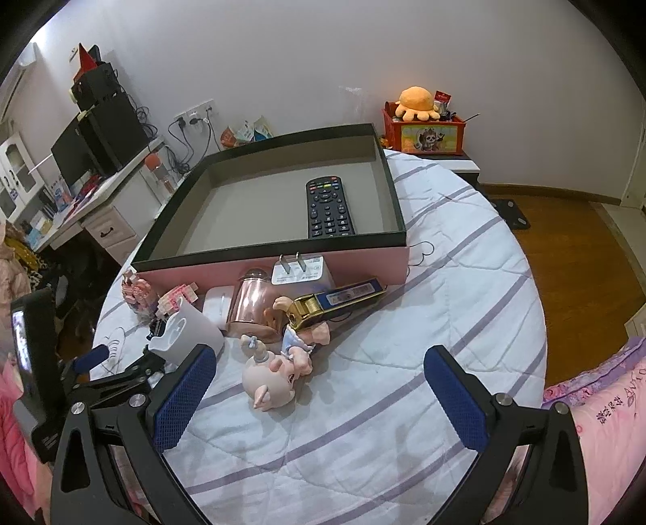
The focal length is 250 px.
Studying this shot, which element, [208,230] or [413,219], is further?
[208,230]

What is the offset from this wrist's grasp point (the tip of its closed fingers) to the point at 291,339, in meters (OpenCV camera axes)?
(-0.019, 0.005, 0.035)

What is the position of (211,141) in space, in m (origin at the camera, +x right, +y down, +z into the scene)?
(-0.555, -0.707, 1.070)

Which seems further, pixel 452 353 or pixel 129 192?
pixel 129 192

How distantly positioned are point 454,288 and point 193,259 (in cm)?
23.3

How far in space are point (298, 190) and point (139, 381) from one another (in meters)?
0.288

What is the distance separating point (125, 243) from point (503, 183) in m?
2.146

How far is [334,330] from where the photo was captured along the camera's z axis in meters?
0.197

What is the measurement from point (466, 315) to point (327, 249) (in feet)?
0.411

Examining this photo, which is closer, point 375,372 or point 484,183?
point 375,372

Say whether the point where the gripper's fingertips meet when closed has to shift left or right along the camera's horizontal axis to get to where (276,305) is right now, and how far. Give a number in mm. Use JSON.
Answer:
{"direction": "left", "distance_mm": 31}

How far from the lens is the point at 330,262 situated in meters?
0.192

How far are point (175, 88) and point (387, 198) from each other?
4.200 feet

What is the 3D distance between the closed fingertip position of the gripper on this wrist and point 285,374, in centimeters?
4.3

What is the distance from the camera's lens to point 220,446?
0.495 ft

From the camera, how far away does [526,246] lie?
978mm

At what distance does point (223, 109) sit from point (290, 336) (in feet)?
4.053

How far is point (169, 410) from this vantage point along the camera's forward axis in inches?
2.56

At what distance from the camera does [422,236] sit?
0.767 feet

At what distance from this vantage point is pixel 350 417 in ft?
0.496

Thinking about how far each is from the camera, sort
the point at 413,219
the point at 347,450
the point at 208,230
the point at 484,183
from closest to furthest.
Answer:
the point at 347,450, the point at 413,219, the point at 208,230, the point at 484,183

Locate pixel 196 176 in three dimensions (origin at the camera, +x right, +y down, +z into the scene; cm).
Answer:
(-19.4, -16.1, 34.1)

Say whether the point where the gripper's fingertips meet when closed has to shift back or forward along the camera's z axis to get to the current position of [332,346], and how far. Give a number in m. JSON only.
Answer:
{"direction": "forward", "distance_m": 0.059}

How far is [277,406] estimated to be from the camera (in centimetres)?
15.3

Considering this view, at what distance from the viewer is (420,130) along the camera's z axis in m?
0.811

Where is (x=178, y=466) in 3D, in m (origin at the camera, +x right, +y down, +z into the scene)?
(-0.118, 0.160, 0.140)

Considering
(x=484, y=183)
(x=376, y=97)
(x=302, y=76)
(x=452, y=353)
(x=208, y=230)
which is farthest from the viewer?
(x=484, y=183)
